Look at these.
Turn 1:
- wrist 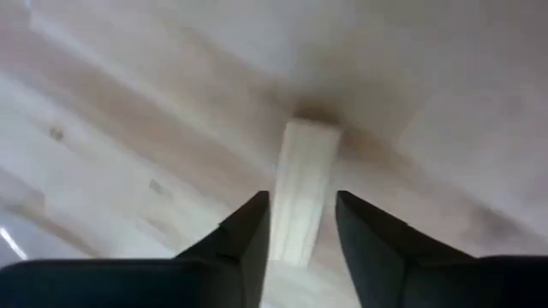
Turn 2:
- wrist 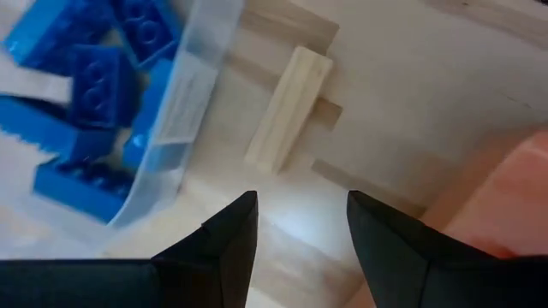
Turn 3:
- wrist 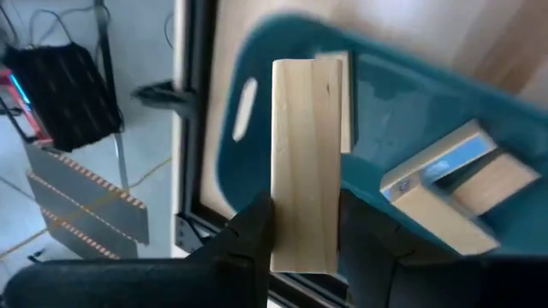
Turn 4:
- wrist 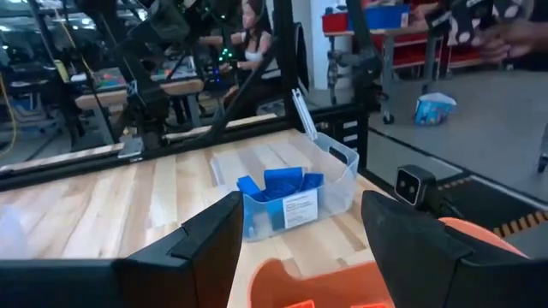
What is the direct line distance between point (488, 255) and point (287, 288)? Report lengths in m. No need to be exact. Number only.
0.20
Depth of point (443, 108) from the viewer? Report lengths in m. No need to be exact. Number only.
3.03
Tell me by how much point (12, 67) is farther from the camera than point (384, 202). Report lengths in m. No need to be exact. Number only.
3.33
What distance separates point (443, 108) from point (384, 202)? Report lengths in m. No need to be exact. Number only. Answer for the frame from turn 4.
3.49
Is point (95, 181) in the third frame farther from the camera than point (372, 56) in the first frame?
yep
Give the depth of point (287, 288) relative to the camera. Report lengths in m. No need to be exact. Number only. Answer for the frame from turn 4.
0.24
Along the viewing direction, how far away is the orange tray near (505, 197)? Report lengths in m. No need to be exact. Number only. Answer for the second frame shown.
0.15
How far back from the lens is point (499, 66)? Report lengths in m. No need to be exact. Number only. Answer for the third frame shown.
0.17
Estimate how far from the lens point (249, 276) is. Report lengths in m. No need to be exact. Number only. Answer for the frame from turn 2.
0.09
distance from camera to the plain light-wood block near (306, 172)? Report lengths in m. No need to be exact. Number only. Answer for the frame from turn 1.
0.13
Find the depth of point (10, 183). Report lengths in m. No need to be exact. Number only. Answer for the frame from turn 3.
3.10
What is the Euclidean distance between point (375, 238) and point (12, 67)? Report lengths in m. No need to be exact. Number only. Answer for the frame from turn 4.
4.85
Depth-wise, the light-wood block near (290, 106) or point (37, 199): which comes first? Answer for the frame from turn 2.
light-wood block near (290, 106)
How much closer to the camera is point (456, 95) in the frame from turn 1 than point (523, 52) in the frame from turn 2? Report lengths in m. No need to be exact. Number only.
0.04
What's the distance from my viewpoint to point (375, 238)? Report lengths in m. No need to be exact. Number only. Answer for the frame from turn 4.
0.09
